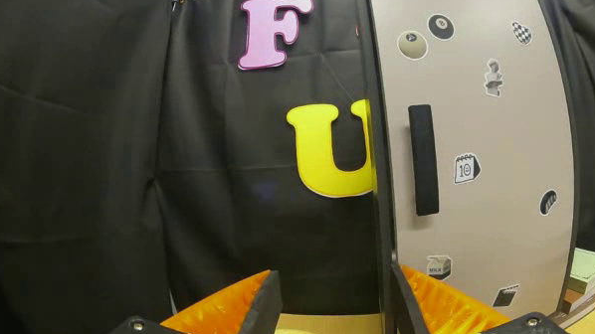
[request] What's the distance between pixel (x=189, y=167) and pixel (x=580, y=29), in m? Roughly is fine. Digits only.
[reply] 1.66
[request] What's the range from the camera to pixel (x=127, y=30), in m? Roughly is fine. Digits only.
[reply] 1.13
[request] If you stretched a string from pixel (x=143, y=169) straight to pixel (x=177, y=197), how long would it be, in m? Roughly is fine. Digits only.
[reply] 0.19
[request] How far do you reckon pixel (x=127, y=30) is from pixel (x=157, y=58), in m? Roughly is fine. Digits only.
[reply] 0.23
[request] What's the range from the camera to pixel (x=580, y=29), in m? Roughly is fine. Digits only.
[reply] 0.72
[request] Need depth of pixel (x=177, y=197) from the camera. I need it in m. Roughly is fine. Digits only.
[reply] 1.19
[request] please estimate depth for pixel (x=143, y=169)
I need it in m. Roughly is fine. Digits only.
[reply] 1.17
